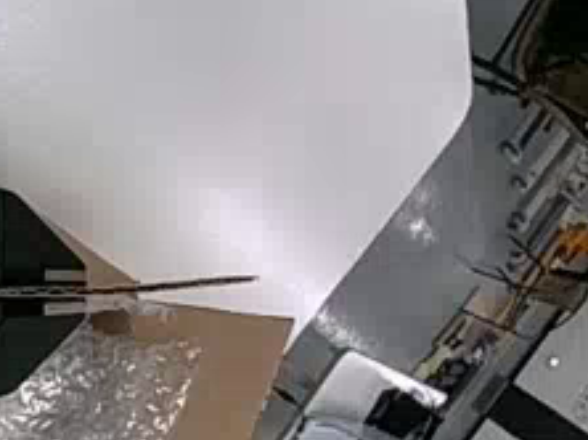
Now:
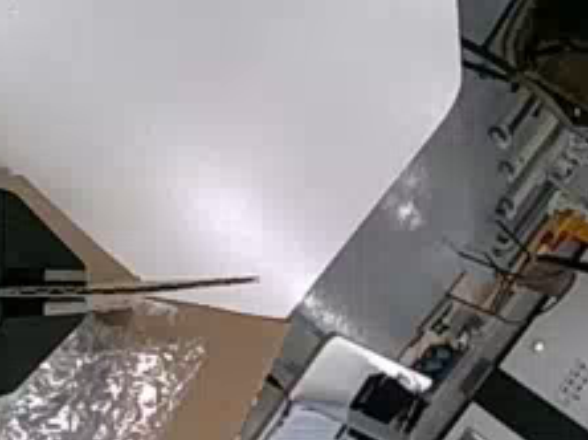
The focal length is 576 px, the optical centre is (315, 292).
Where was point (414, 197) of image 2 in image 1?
[425, 213]
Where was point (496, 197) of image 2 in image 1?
[508, 211]
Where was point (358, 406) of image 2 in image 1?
[373, 422]
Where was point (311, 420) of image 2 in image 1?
[325, 435]
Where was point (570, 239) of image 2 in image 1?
[584, 253]
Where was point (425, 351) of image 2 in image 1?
[439, 366]
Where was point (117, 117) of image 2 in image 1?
[136, 134]
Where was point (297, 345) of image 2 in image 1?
[312, 361]
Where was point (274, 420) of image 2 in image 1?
[288, 435]
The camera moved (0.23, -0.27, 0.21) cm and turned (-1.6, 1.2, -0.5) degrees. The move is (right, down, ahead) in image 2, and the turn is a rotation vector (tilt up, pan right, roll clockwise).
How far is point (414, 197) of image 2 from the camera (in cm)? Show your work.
In image 1: (425, 213)
Lens distortion: small
Corrected for the turn = (425, 213) rotated by (1.6, -1.2, 0.5) degrees = (414, 198)
Shift in y = 198 - 197 = 1 px, too small to triangulate
Estimated depth ≈ 301.3 cm
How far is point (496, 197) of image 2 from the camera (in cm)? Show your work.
In image 1: (508, 211)
Lens distortion: small
Corrected for the turn = (508, 211) rotated by (1.6, -1.2, 0.5) degrees = (496, 197)
Shift in x = 496 - 496 = 0 px, too small to triangulate
Estimated depth ≈ 408.0 cm
